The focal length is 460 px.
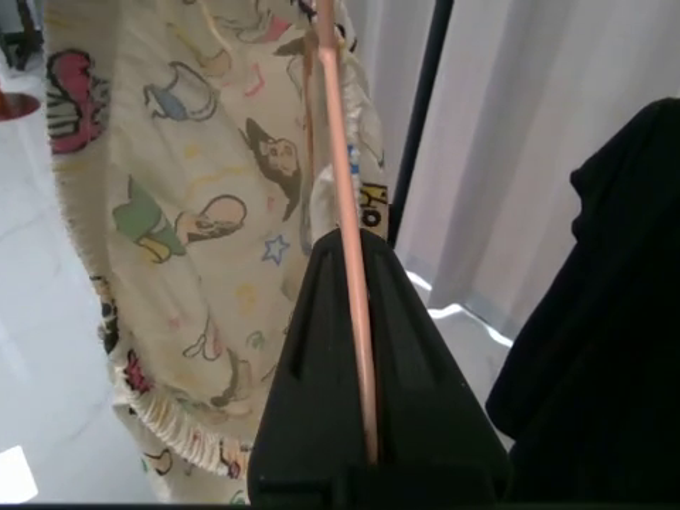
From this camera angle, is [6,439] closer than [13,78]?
Yes

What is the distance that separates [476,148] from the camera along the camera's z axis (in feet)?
4.071

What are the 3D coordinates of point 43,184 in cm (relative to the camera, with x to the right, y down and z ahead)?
(-127.8, -30.3, 187.9)

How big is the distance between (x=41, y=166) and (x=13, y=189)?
0.610ft

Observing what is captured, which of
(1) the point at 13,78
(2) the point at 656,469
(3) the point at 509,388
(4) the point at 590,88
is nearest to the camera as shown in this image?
(2) the point at 656,469

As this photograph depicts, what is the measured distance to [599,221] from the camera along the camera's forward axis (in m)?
0.627

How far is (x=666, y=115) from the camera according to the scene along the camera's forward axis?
1.761 ft

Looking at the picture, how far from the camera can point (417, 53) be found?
128.2cm

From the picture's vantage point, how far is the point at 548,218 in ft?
3.996

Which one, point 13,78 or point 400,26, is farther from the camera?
point 13,78

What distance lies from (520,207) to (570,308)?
662 millimetres

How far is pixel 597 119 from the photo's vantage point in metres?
1.028

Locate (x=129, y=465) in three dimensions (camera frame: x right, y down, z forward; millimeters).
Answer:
(-509, 509, 1069)

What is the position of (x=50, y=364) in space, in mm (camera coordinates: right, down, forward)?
(-824, 313, 1242)

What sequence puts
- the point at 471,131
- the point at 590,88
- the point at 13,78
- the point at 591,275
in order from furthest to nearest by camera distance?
1. the point at 13,78
2. the point at 471,131
3. the point at 590,88
4. the point at 591,275

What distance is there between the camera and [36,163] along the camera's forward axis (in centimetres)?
200.2

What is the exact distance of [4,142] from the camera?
2119 mm

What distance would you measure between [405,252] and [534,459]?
3.324 ft

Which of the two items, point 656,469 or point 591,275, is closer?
point 656,469

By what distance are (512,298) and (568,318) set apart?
80.0cm

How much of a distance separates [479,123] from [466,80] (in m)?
0.118

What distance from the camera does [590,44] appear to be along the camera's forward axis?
0.972 meters

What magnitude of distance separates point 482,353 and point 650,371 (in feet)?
3.305
